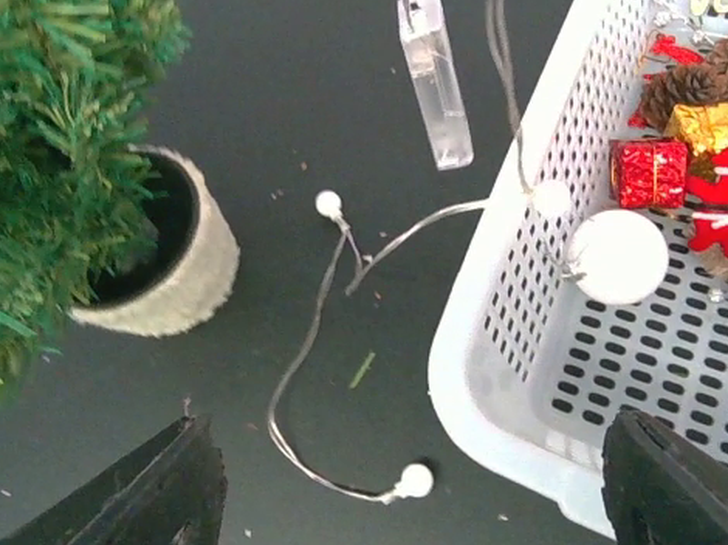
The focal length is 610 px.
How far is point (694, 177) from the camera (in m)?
0.320
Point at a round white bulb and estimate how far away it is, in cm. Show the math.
Position in the image: (552, 195)
Edges: (551, 180), (551, 219)
Span in the image = 219 − 180 = 39 px
True span ≈ 1.9 cm
Depth = focal length × true span / span in the image = 610 × 1.9 / 39 = 29.7 cm
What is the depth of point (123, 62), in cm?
22.4
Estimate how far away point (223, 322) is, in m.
0.367
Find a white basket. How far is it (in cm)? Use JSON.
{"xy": [535, 366], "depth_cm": 30.9}
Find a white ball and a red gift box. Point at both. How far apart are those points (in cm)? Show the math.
White ball: at (617, 246), depth ≈ 29.2 cm
Red gift box: at (648, 169), depth ≈ 31.5 cm
Difference across the image ≈ 4.7 cm
Depth difference = 31.5 − 29.2 = 2.3 cm
Straight-line distance = √(difference across the image² + depth difference²) = √(4.7² + 2.3²) = 5.2 cm
